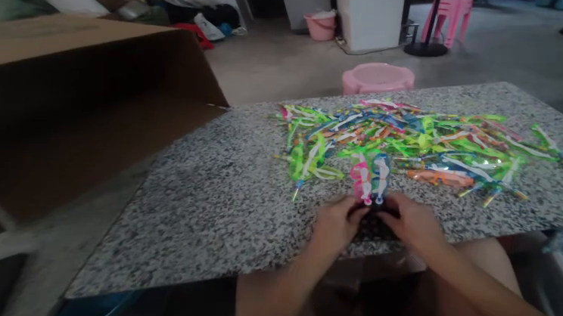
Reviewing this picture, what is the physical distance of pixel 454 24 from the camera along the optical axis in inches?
64.81

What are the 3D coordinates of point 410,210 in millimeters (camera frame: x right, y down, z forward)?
(192, 107, 353)

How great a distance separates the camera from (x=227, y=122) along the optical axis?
79.2cm

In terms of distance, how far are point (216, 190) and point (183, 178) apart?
0.103m

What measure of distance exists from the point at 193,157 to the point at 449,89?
2.758 feet

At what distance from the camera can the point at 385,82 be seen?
93.1 centimetres

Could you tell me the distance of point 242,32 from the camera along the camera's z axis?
3.131m

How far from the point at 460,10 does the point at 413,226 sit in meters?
2.604

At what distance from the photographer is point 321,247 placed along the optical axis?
1.262ft

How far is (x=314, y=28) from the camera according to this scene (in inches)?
92.23

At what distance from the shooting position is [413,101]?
2.227 feet

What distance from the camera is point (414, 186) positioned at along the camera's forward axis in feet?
1.575

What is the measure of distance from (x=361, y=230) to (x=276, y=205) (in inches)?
7.03

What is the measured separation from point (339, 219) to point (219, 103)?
0.630 metres

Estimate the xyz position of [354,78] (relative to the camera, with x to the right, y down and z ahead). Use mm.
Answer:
(315, -474, 983)

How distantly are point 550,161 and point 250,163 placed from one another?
0.709 meters

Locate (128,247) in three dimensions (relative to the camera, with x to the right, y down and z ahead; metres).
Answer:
(-0.253, 0.197, 0.570)

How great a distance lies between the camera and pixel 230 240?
51.7 cm
